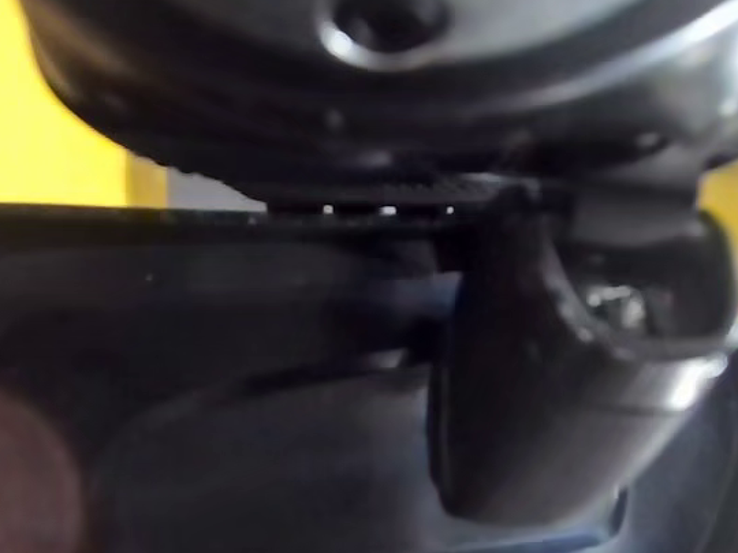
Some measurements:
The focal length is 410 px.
1. I want to know how far pixel x=297, y=534 is from the camera. Report lengths in inches.
Approx. 4.4 in
2. Give the depth of pixel x=163, y=492 relative to the camera. Report lengths in inches.
Approx. 4.2 in
3. Need depth of pixel x=406, y=481 from the camera. Report lengths in inches.
Approx. 4.5 in
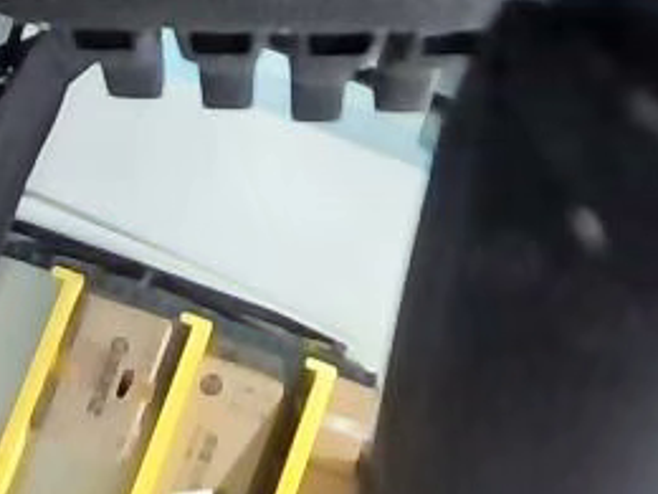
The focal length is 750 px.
4. I want to know how far pixel x=593, y=51 is from the camera. Report lengths in inches.
Approx. 1.9 in
5. Give the depth of pixel x=532, y=3 relative to the camera. Report lengths in inches.
Approx. 2.1 in
6. Need depth of pixel x=499, y=355 from the camera. Report lengths in inches.
Approx. 2.0 in
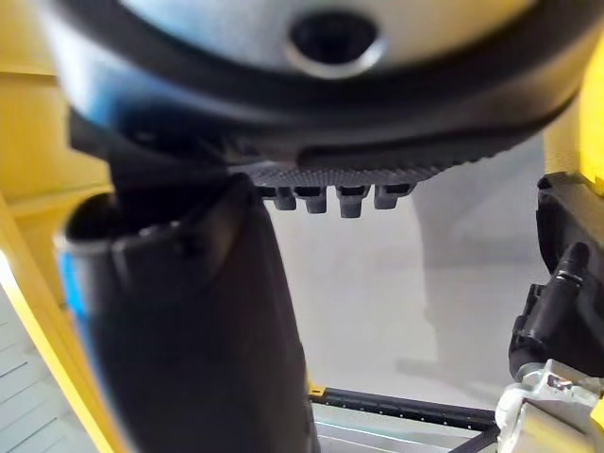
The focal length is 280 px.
7. I want to know how far pixel x=374, y=71 is from the camera. Report lengths in inches.
Approx. 2.4 in
8. Give the depth of pixel x=558, y=109 relative to the camera. Report lengths in inches.
Approx. 2.7 in
9. Need depth of pixel x=281, y=186 from the camera. Report lengths in inches.
Approx. 4.5 in
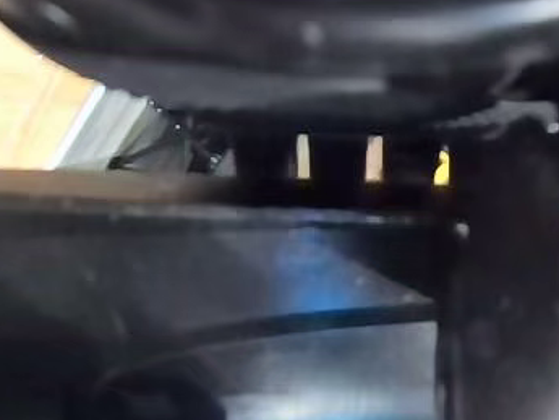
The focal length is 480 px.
10. I want to know how far pixel x=70, y=287 is from the camera. Report lengths in inches.
Approx. 3.9 in
11. Give the depth of pixel x=460, y=180 relative to the camera. Report lengths in inches.
Approx. 3.5 in
12. Need depth of pixel x=117, y=317 from the camera. Report lengths in inches.
Approx. 3.9 in
